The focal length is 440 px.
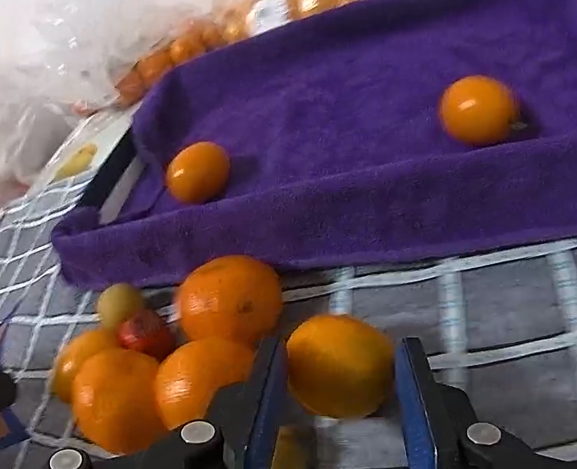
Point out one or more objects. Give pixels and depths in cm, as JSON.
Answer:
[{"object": "yellow-orange fruit", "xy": [338, 364], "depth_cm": 11.7}]

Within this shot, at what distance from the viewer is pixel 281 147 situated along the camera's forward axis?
0.252 m

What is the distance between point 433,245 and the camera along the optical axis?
6.12 inches

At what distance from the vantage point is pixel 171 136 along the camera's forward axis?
0.320 m

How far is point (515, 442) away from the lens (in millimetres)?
67

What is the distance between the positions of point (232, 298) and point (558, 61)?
21.2 cm

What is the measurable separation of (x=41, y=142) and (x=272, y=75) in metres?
0.457

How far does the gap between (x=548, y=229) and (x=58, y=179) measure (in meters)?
0.439

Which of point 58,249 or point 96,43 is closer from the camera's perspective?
point 58,249

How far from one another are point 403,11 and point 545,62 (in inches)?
4.64

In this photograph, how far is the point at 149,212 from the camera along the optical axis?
0.889 feet

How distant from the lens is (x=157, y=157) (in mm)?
297

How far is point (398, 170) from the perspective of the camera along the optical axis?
148mm

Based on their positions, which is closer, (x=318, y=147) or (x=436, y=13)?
(x=318, y=147)

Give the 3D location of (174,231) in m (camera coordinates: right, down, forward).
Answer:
(-0.050, -0.001, 0.191)

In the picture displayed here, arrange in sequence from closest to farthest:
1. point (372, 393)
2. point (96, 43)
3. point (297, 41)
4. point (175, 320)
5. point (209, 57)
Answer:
point (372, 393), point (175, 320), point (297, 41), point (209, 57), point (96, 43)

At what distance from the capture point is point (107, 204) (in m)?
0.278

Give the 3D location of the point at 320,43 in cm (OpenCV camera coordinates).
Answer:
(2.2, -14.4, 31.2)
